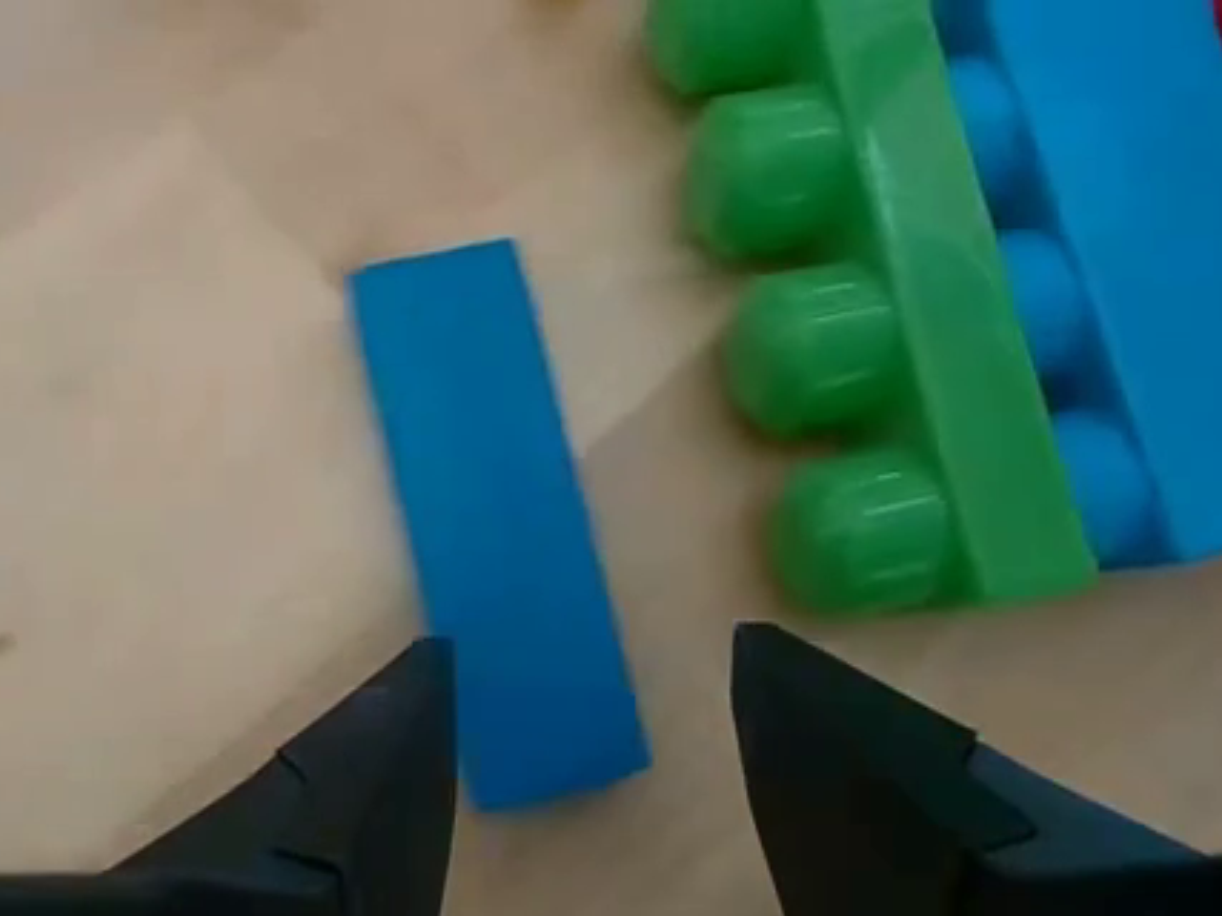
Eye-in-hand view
Rotate the picture so its left edge becomes the top. Is the thin blue bar now above or below the long green studded brick at (x=882, y=319)?
Answer: above
Looking through the back of a transparency of this image, is the long green studded brick at (x=882, y=319) on the right or left of the thin blue bar?
Answer: left
